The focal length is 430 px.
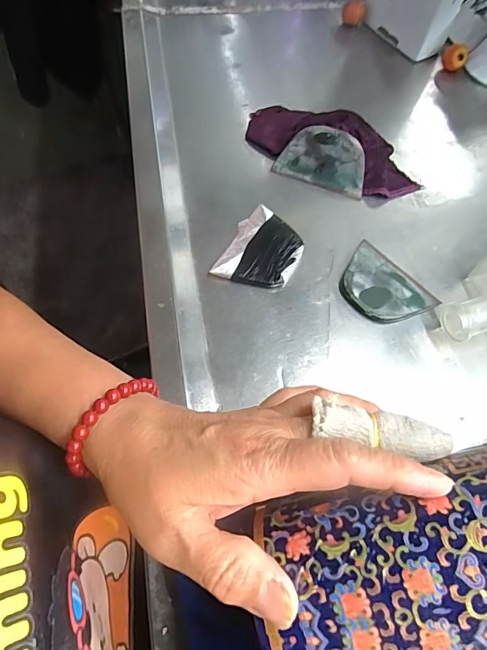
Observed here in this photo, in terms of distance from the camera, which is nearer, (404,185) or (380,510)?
(380,510)

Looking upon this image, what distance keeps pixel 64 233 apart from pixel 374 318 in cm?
99.3

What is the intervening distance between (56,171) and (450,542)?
1228 millimetres

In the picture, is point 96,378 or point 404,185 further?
point 404,185

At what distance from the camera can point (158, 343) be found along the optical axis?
0.33m

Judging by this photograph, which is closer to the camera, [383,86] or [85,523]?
[85,523]

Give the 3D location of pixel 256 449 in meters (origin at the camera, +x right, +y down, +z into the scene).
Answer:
(0.006, 0.054, 0.186)

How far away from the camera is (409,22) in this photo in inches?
20.08

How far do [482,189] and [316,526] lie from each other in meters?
0.40

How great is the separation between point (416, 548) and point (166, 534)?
9.8 cm

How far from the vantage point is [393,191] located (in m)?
0.42

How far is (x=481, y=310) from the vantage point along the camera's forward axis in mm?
328

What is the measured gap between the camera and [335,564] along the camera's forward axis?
0.17 meters

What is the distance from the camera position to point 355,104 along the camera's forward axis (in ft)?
1.69

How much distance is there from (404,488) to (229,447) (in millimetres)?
74

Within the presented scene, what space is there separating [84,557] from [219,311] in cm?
19.2

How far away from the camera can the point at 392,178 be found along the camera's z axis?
423 mm

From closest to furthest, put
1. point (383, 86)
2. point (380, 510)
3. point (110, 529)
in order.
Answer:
point (380, 510)
point (110, 529)
point (383, 86)

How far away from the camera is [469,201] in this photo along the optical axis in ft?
1.42

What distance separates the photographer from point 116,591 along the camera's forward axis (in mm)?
262

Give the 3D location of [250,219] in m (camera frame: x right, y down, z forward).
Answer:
(0.007, -0.096, 0.388)

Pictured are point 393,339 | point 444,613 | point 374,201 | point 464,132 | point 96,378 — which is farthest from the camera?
point 464,132

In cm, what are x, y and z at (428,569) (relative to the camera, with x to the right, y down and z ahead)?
(7.0, 9.3, 16.4)
